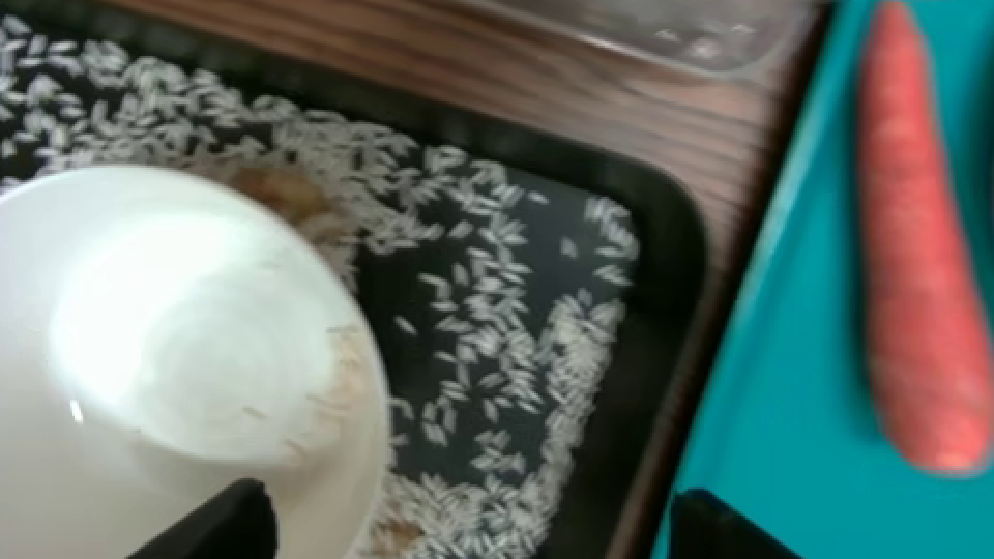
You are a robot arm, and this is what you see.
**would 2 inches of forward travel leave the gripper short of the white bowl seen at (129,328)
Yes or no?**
yes

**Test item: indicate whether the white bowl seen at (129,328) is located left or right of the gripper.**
Hmm, left.

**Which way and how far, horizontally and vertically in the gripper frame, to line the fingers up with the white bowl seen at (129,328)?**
It's 4.2 inches left and 1.3 inches down in the gripper's frame.

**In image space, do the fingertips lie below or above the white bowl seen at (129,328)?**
The fingertips appear below the white bowl seen at (129,328) in the picture.

